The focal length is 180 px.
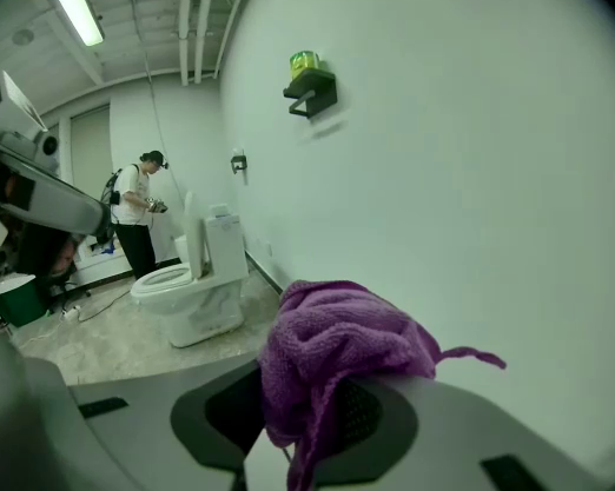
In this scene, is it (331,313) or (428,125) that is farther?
(428,125)

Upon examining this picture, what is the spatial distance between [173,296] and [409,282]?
979mm

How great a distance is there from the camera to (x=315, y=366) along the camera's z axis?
0.069 meters

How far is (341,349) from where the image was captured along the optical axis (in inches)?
2.77

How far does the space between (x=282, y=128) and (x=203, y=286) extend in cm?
87.2

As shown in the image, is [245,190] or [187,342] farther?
[245,190]

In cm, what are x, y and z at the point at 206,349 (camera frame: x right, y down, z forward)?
(-57.5, 58.6, 82.2)

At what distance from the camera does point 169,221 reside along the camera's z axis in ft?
6.625

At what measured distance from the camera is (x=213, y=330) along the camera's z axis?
3.036 ft

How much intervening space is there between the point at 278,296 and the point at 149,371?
3.344 ft

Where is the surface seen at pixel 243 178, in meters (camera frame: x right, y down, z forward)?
(-0.608, -0.659, 1.620)

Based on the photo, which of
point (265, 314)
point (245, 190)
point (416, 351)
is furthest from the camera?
point (245, 190)

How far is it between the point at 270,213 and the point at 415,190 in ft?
3.085

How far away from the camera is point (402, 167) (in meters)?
0.375

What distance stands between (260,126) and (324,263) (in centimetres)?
94.0

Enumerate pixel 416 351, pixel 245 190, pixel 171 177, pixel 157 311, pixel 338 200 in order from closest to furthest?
pixel 416 351 < pixel 338 200 < pixel 157 311 < pixel 245 190 < pixel 171 177

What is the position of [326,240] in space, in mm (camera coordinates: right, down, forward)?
(75, -19, 687)

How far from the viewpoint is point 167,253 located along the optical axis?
6.769 feet

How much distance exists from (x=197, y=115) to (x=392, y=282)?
9.730ft

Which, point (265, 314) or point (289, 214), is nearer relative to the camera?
point (289, 214)

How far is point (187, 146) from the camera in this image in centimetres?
197.2

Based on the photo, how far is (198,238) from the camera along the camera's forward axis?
2.509ft

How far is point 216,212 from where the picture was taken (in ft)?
2.574
